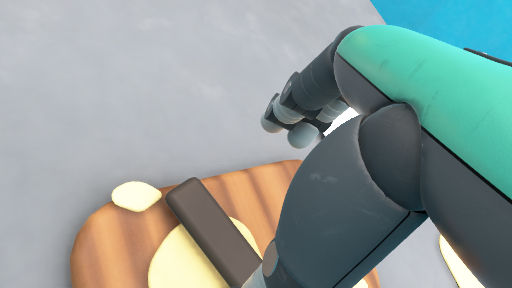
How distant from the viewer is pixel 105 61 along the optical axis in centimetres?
35.2

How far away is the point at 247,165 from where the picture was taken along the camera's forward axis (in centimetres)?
37.3

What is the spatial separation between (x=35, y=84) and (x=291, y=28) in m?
0.36

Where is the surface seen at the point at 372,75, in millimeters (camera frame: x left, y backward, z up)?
(-37, -114, 22)

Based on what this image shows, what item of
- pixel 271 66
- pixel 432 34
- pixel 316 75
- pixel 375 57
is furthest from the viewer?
pixel 432 34

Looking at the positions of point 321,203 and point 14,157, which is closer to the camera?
point 321,203

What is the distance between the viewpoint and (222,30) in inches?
18.05

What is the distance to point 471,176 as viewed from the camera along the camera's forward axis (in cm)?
7.2

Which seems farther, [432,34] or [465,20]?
[432,34]

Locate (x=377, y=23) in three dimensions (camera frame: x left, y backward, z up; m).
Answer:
(-0.234, -0.686, 0.232)

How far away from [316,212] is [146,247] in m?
0.20

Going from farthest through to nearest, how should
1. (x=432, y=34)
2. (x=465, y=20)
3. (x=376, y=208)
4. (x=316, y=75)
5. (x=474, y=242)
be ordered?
1. (x=432, y=34)
2. (x=465, y=20)
3. (x=316, y=75)
4. (x=376, y=208)
5. (x=474, y=242)

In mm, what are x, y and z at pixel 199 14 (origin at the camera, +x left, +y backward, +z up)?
(72, -452, 164)

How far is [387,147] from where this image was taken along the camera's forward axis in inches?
3.58

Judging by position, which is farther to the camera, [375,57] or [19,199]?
[19,199]

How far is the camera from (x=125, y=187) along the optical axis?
0.909ft

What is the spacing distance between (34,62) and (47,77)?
18 mm

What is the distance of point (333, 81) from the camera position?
16.5 cm

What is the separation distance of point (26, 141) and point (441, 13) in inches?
90.50

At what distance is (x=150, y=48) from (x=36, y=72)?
0.379ft

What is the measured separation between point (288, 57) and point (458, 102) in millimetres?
431

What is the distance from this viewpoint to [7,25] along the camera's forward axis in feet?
1.05

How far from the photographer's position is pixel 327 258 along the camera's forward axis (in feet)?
0.35
